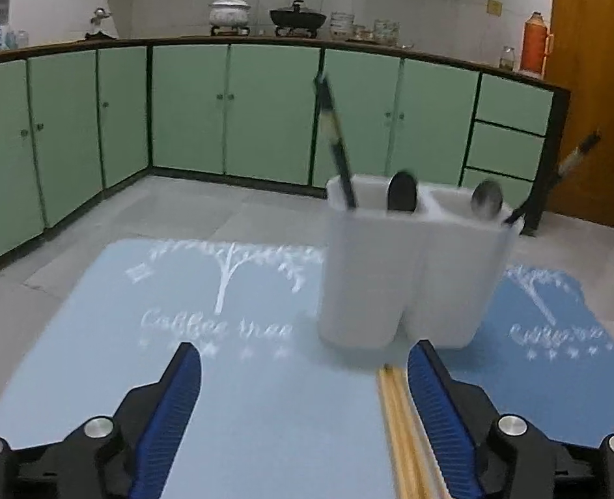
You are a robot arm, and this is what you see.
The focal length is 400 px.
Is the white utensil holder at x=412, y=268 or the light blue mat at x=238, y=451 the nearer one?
the light blue mat
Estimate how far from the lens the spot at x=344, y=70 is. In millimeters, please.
1701 millimeters
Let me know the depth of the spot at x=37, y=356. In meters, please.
0.265 meters
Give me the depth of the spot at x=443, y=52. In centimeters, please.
201.5 centimeters
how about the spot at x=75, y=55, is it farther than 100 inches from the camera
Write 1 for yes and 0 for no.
0
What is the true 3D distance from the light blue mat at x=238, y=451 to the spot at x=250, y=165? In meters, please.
1.910 meters
